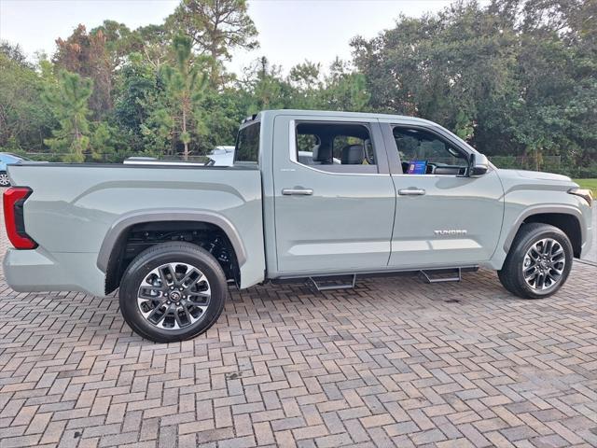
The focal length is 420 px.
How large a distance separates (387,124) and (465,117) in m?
18.7

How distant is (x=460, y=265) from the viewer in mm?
4301

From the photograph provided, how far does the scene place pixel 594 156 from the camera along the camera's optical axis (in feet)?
81.8

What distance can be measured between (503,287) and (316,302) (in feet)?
7.49

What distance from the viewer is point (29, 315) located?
409cm

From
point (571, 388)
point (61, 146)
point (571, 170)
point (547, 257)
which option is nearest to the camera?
point (571, 388)

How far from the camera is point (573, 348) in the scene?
3.44 meters

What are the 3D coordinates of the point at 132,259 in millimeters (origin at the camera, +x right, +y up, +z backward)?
(-1485, -314, -3768)

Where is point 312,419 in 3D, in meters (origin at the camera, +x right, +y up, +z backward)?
(0.08, -1.15, -2.48)

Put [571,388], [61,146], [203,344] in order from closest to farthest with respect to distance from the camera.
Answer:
[571,388]
[203,344]
[61,146]

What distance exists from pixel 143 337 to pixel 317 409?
5.39 ft

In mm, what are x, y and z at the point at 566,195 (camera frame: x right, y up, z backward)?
(2900, 308, -4543)

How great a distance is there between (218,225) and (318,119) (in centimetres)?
138

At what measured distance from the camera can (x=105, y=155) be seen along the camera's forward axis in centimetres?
1992

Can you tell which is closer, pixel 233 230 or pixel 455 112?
pixel 233 230

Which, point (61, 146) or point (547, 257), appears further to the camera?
point (61, 146)

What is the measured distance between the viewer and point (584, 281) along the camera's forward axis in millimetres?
5324

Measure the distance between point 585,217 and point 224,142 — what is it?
738 inches

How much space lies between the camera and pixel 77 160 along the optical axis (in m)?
18.5

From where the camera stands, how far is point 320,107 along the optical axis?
18.7 m

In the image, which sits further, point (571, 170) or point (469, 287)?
point (571, 170)

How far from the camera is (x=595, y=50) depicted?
20.3 m

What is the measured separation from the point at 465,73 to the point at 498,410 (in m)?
19.7
